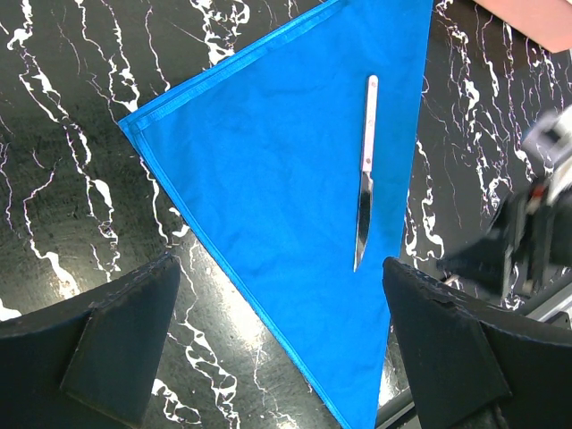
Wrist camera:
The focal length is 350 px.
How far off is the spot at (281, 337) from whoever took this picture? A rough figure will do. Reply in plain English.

From the viewpoint of this photo, the spot at (281, 337) is 15 in away.

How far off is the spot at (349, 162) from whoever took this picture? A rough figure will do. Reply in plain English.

From the viewpoint of this photo, the spot at (349, 162) is 16 in away.

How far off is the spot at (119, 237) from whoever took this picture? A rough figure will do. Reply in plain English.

From the viewpoint of this photo, the spot at (119, 237) is 13 in away.

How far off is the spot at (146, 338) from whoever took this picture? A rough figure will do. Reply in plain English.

From the viewpoint of this photo, the spot at (146, 338) is 4 in away.

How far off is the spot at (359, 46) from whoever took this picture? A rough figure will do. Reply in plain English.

From the viewpoint of this photo, the spot at (359, 46) is 16 in away.

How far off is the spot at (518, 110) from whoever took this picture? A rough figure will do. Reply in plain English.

From the viewpoint of this photo, the spot at (518, 110) is 21 in away.

